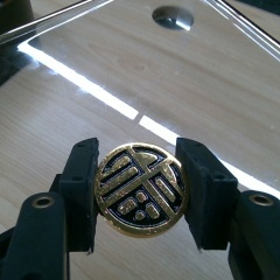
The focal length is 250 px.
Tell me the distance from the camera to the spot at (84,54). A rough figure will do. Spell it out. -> ten inches
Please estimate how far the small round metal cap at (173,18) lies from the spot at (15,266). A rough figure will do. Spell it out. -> twelve inches
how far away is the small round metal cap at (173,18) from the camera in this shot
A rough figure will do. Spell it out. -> twelve inches
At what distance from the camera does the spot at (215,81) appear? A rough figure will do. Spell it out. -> ten inches
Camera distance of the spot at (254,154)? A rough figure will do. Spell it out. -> nine inches
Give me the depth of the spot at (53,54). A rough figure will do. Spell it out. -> ten inches
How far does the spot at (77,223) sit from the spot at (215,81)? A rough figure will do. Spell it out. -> nine inches
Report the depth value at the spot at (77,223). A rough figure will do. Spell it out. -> three inches
